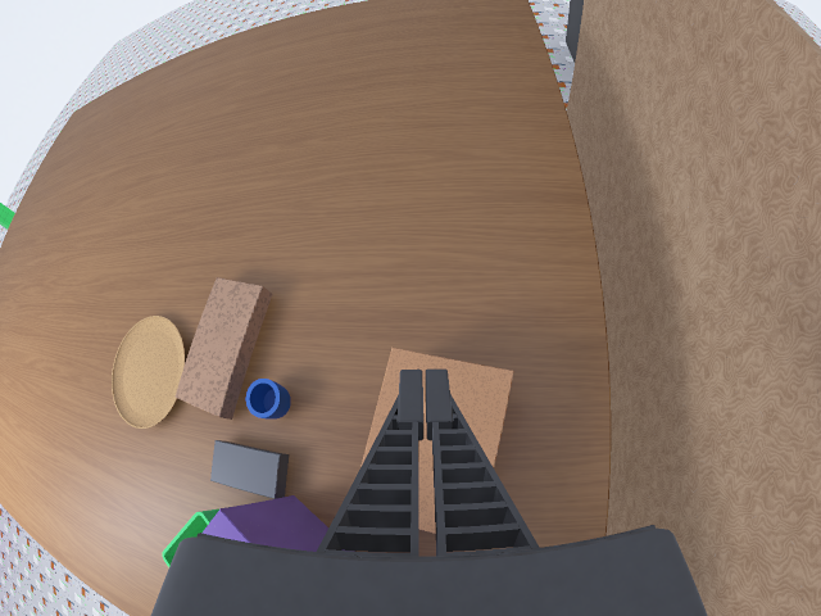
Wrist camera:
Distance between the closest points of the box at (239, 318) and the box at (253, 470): 1.0 inches
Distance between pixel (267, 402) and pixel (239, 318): 3.7 inches
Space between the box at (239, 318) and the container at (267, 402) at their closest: 1.0 inches
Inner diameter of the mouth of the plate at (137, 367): 5.6 inches
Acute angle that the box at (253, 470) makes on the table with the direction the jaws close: 6°
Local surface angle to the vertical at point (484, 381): 90°
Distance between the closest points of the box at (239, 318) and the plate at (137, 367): 0.3 inches
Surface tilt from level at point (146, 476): 0°
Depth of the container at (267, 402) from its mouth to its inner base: 1.0 inches
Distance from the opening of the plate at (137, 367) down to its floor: 0.3 inches
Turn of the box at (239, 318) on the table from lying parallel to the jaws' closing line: 75°
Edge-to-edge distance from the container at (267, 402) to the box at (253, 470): 1.2 inches
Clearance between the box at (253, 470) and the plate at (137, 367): 3.2 inches
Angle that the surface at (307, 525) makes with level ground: 90°
